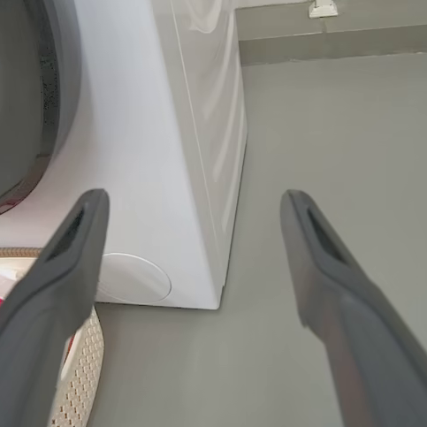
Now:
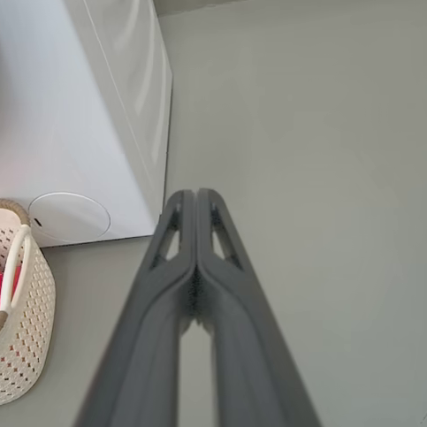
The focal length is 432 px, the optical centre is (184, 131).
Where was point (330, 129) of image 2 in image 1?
[419, 220]
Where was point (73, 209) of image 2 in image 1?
[135, 272]
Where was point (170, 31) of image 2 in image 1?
[250, 82]
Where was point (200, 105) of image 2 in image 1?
[273, 169]
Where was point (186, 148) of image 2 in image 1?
[256, 216]
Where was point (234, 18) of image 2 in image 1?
[316, 77]
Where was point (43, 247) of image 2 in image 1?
[96, 303]
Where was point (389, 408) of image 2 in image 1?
out of view
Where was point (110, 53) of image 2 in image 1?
[199, 119]
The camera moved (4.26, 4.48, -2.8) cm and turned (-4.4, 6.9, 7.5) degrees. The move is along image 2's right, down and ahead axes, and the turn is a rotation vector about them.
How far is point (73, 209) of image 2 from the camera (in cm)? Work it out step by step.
Match in image 1: (135, 272)
Lens distortion: small
Without the rotation = (135, 272) rotated by (4.4, -6.9, -7.5) degrees = (100, 247)
Disparity in y = 247 − 209 = 38 px
Pixels from centre = 247 − 131 = 116 px
Depth = (focal length × move down − pixels from centre × move ahead) / disparity = (432 × 4.48 − 116 × (-2.8)) / 38 = (1935.36 − (-324.8)) / 38 = 2260.16 / 38 = 59.5 cm
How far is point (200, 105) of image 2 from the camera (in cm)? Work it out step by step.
Match in image 1: (273, 169)
Lens distortion: small
Without the rotation = (273, 169) rotated by (4.4, -6.9, -7.5) degrees = (222, 127)
Disparity in x = 222 − 200 = 22 px
Pixels from centre = 222 − 184 = 38 px
Depth = (focal length × move right − pixels from centre × move ahead) / disparity = (432 × 4.26 − 38 × (-2.8)) / 22 = (1840.32 − (-106.4)) / 22 = 1946.72 / 22 = 88.5 cm
